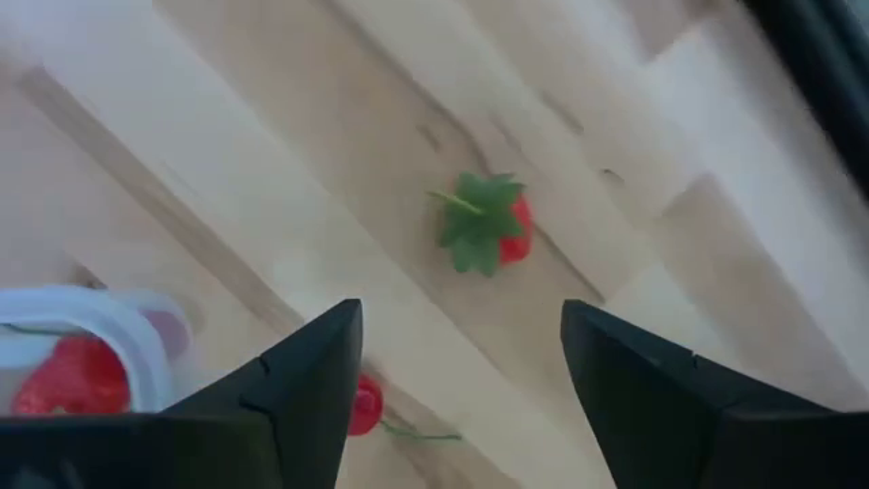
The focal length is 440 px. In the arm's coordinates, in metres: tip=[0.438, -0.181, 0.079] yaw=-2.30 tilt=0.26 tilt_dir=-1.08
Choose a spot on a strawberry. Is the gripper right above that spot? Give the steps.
Strawberry: pixel (486, 232)
Where the gripper would land: (442, 268)
Offset right in the image ≈ 0.019 m
Offset up in the image ≈ 0.014 m
Image right, in the arm's axes = (cos(yaw), sin(yaw)) = (cos(-2.30), sin(-2.30)) = (-0.666, -0.746)
Image up, in the arm's axes = (-sin(yaw), cos(yaw)) = (0.746, -0.666)
Move = offset right · image right + offset up · image up = 0.019 · (-0.666, -0.746) + 0.014 · (0.746, -0.666) = (-0.002, -0.023) m
Goal = tip + move = (0.438, -0.181) + (-0.002, -0.023) = (0.436, -0.204) m
Length of the move = √((-0.002)² + (-0.023)²) = 0.023 m
Lined up (within 0.02 m)? 0.023 ≥ 0.02, so no
